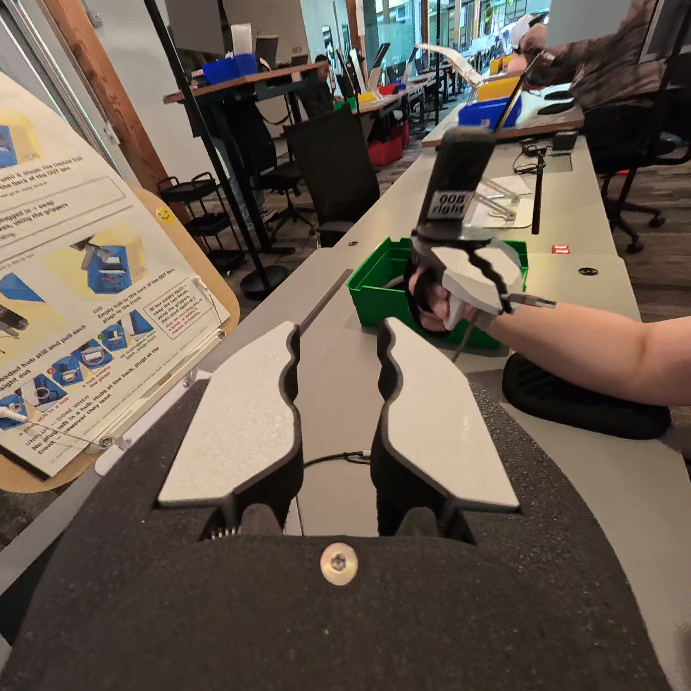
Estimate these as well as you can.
Need depth of the grey desk at (396, 215) from the camera. Reply in plain English.
116.4 centimetres or so.
How far is pixel (509, 467) from me, looking through this camera? Reply in plain English.
It's about 6.9 centimetres away.
Can you estimate how far the grey desk at (396, 215) is from pixel (509, 467)? Reply in plain English.
roughly 122.0 centimetres
